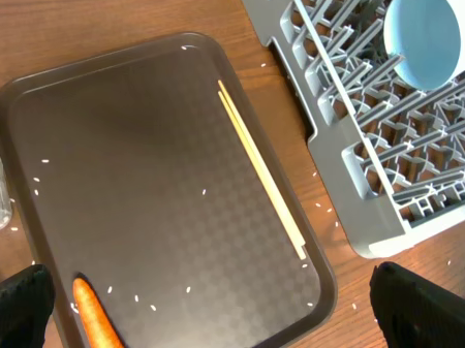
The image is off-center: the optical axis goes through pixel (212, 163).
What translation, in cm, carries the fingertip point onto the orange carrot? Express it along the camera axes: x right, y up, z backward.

(-12.7, -11.2, -25.1)

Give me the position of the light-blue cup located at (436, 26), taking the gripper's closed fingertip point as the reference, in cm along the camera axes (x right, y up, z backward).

(24.3, 18.2, -26.5)

